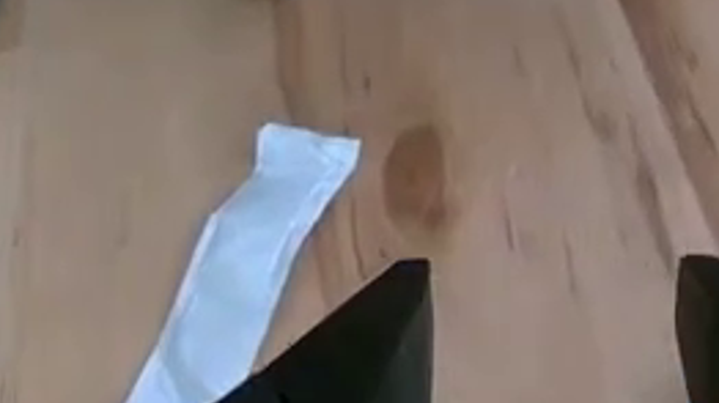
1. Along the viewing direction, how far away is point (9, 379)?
Its depth is about 24.4 cm.
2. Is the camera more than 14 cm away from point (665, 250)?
yes
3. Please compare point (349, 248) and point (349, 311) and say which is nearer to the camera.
Point (349, 311) is nearer the lens.
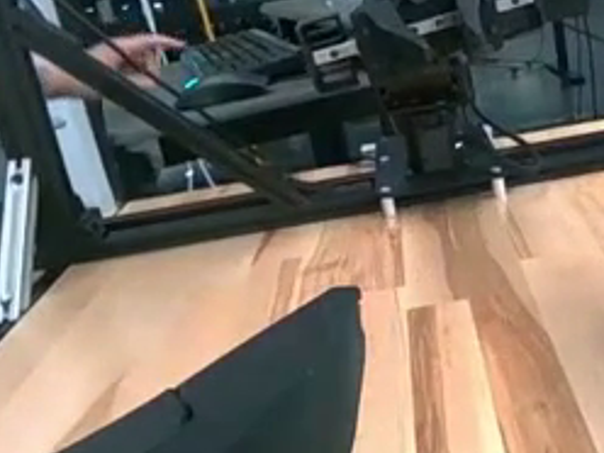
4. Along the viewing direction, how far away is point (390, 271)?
Its depth is about 62.0 cm.
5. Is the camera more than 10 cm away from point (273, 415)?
no
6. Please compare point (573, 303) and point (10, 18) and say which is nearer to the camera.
Point (573, 303) is nearer the lens.
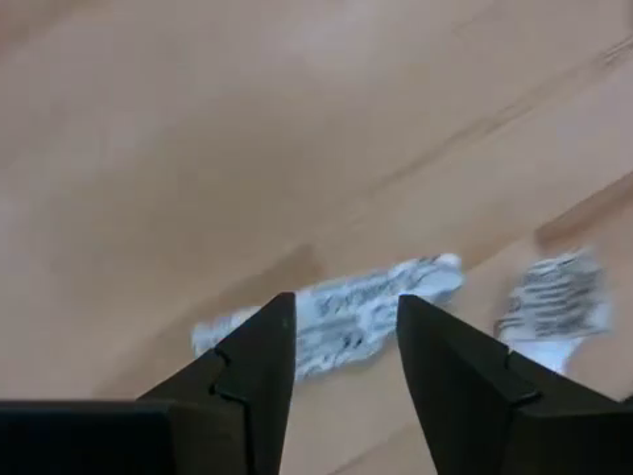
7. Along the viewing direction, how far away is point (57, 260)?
Its depth is about 11.9 cm.
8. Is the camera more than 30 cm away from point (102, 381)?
no
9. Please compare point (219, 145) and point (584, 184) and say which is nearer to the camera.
Point (219, 145) is nearer the lens.
